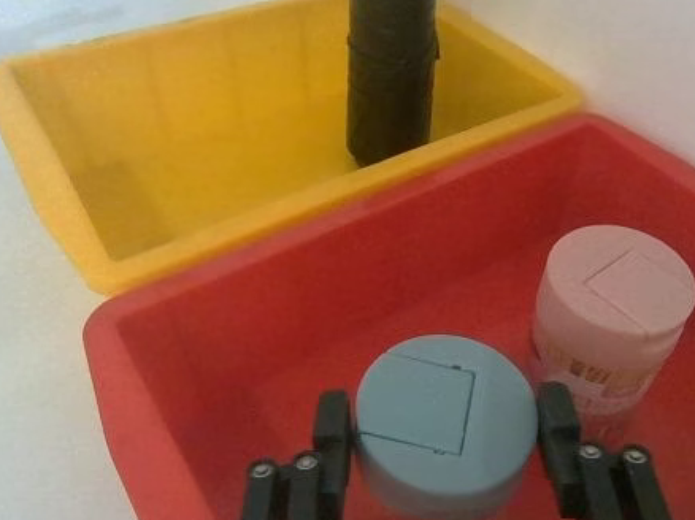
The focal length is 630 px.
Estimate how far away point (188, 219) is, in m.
0.331
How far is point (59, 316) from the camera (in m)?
0.281
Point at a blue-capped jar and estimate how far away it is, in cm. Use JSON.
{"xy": [446, 425], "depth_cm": 16.6}
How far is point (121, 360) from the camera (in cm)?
18.7
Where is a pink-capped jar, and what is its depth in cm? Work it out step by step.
Position in the image: (613, 309)
Opposite edges: (539, 286), (672, 353)
Span in pixels = √((672 - 539)² + (353 - 286)²) = 149 px
Real span ≈ 4.8 cm
Distance = focal length · real span / span in pixels = 630 · 4.8 / 149 = 20.3 cm
